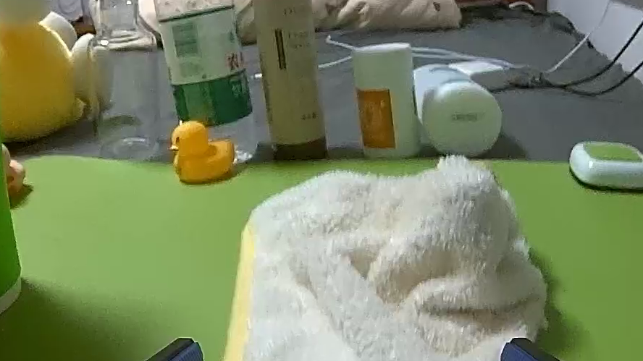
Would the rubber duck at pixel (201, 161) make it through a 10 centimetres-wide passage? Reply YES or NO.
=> YES
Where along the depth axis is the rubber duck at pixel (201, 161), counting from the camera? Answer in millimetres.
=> 369 millimetres from the camera.
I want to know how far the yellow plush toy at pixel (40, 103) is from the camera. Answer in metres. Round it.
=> It's about 0.47 metres away.
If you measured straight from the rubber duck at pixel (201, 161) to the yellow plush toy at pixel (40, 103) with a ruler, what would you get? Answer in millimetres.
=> I get 244 millimetres.
